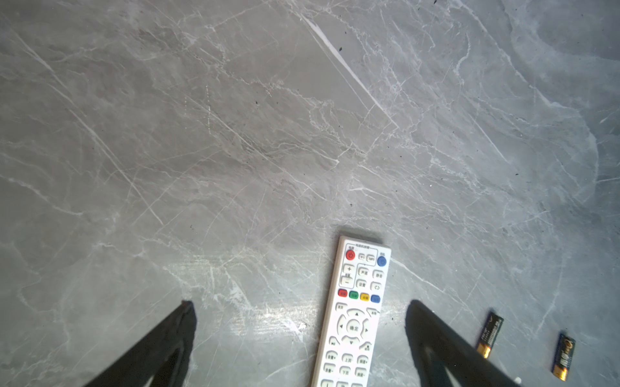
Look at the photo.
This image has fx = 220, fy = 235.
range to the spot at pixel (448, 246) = 23 centimeters
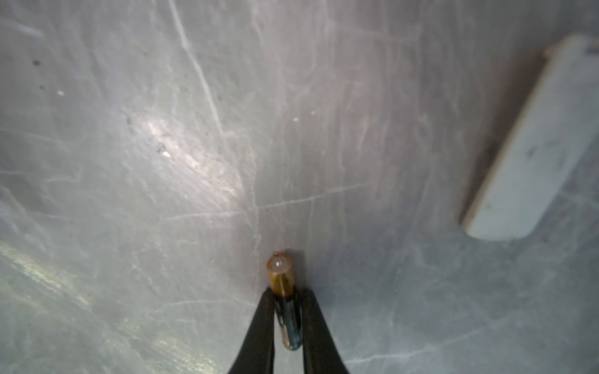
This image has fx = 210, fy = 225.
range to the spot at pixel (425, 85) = 7 centimeters
